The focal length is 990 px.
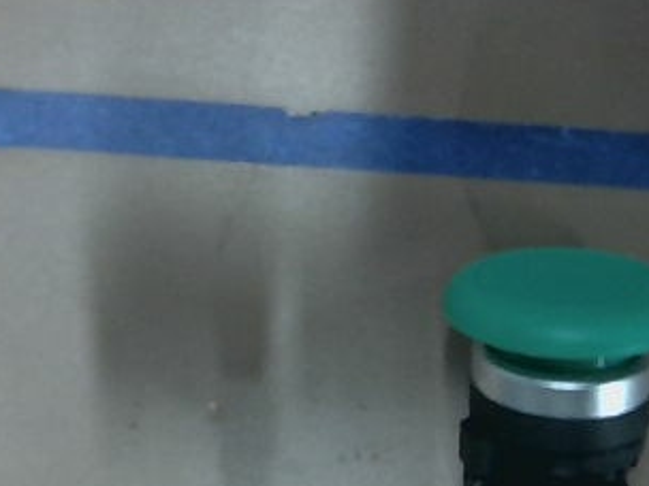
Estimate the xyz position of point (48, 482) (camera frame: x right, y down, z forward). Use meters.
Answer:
(-0.053, 0.046, 0.192)

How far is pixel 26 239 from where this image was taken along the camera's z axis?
179 millimetres

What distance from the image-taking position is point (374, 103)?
0.554 ft

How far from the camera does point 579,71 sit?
0.543 ft

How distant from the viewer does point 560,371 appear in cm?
15.0

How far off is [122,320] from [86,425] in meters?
0.02

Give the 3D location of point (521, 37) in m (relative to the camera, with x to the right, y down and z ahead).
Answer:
(0.033, -0.034, 0.164)

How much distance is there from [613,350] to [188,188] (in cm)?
7.7

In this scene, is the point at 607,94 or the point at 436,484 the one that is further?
the point at 436,484

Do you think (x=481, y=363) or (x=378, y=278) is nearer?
(x=481, y=363)

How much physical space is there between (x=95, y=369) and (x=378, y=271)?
0.06 m

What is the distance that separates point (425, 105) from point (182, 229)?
4.8 cm

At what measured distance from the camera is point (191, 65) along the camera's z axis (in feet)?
0.55

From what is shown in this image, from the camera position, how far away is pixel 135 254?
178mm

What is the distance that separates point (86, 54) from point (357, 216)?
0.05 meters

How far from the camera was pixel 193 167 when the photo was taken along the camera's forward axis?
0.569 ft

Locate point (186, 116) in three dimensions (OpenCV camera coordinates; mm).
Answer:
(-23, -22, 171)

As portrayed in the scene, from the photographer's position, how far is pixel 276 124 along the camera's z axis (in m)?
0.17

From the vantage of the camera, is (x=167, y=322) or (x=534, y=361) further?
(x=167, y=322)

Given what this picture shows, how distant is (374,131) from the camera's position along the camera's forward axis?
170 mm
